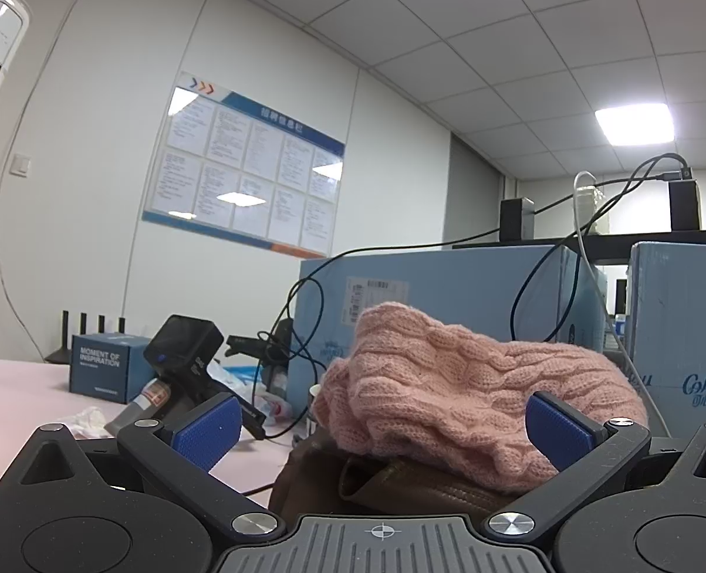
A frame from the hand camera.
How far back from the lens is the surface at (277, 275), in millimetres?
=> Around 2374 mm.
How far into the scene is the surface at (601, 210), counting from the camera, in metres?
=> Estimated at 0.422 m.
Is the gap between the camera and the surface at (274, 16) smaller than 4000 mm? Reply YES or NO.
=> YES
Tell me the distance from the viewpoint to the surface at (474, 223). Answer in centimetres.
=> The depth is 379.5 cm.
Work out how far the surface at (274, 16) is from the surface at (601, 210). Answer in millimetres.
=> I'd say 2481 mm.
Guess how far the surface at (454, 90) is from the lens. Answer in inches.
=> The surface at (454, 90) sits about 112.9 in away.
